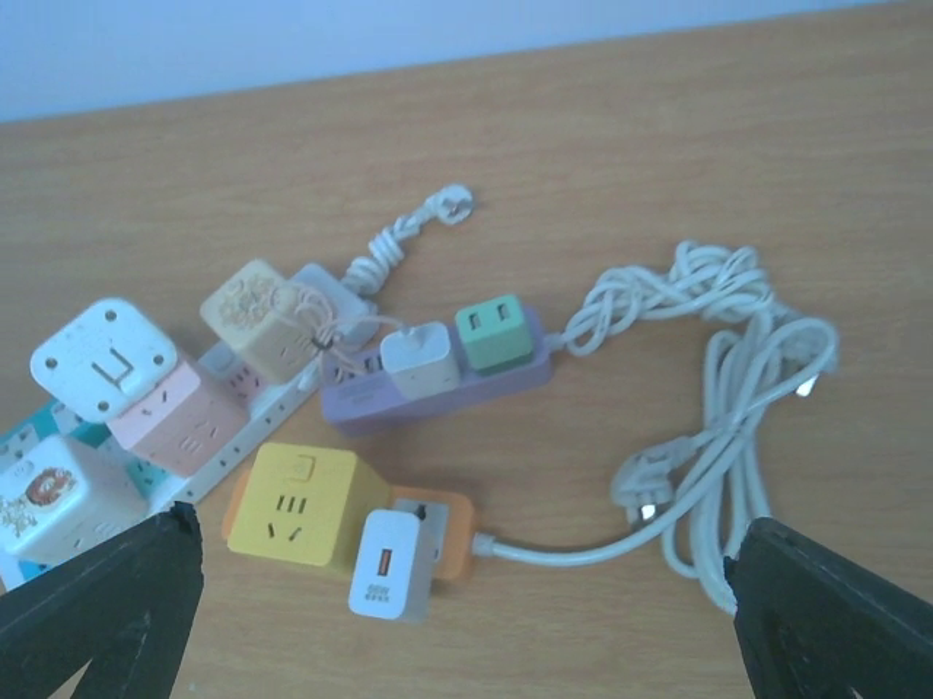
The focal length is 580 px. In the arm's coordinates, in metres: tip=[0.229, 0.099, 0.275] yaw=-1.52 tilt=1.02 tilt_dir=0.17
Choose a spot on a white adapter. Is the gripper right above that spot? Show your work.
White adapter: at (419, 360)
Spot straight below the gripper: (563, 655)
Gap right in the picture: about -0.067 m
Gap up in the picture: about 0.153 m
Picture right, in the arm's axes = (cos(yaw), sin(yaw)) = (cos(-1.52), sin(-1.52)) = (0.051, -0.999)
Picture up, in the arm's axes = (-sin(yaw), cos(yaw)) = (0.999, 0.051)
Move = gap right * picture right + gap up * picture up = -0.067 * (0.051, -0.999) + 0.153 * (0.999, 0.051) = (0.149, 0.075) m
Target = tip + move = (0.229, 0.099) + (0.149, 0.075) = (0.378, 0.174) m
Length of the move = sqrt(0.149^2 + 0.075^2) = 0.167 m
Lined up (within 0.02 m)? 0.167 >= 0.02, so no
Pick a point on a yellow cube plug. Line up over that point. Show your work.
Yellow cube plug: at (306, 506)
Spot straight below the gripper: (563, 655)
Gap right in the picture: about -0.118 m
Gap up in the picture: about 0.063 m
Picture right, in the arm's axes = (cos(yaw), sin(yaw)) = (cos(-1.52), sin(-1.52)) = (0.051, -0.999)
Picture up, in the arm's axes = (-sin(yaw), cos(yaw)) = (0.999, 0.051)
Move = gap right * picture right + gap up * picture up = -0.118 * (0.051, -0.999) + 0.063 * (0.999, 0.051) = (0.057, 0.121) m
Target = tip + move = (0.229, 0.099) + (0.057, 0.121) = (0.286, 0.220) m
Length of the move = sqrt(0.057^2 + 0.121^2) = 0.134 m
Lined up to begin with (within 0.02 m)? 0.134 >= 0.02, so no
